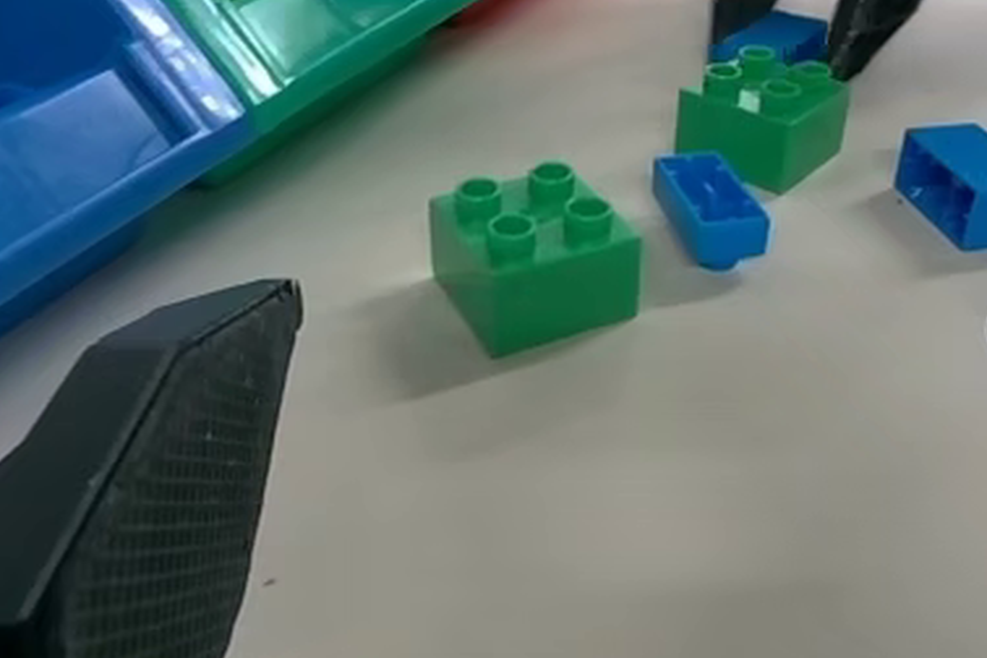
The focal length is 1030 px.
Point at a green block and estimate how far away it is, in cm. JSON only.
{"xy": [533, 254], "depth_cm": 19.1}
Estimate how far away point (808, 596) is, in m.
0.14
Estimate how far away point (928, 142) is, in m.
0.24
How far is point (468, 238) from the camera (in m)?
0.20
